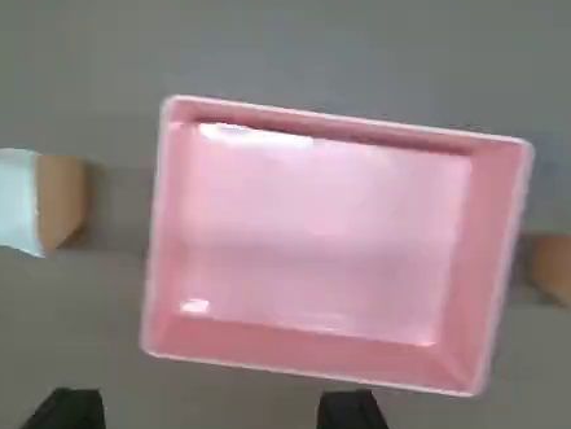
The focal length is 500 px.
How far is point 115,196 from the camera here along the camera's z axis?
539 millimetres

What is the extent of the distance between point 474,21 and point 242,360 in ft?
1.36

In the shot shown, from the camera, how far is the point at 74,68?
0.52m

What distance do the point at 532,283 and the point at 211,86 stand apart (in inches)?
16.15

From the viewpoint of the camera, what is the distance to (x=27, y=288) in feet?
1.78

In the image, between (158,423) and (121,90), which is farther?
(158,423)

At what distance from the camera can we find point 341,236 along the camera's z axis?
55.4cm

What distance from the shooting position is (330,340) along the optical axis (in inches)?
21.66

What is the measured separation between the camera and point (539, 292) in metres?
0.57

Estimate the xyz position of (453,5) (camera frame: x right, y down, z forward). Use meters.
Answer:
(0.170, -0.212, 0.535)

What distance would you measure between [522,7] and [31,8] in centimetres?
50.7

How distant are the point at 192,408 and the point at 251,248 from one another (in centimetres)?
20.3

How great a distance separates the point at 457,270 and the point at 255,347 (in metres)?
0.23

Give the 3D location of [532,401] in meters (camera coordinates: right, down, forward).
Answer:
(0.283, 0.215, 0.582)

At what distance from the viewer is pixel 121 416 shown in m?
0.56

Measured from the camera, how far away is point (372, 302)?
0.56 m

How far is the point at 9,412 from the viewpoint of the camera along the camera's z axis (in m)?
0.56

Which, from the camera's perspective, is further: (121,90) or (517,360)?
(517,360)

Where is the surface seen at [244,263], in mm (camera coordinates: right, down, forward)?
(-47, 55, 552)

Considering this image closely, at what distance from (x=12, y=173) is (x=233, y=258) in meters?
0.24

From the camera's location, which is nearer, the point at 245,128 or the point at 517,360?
the point at 245,128
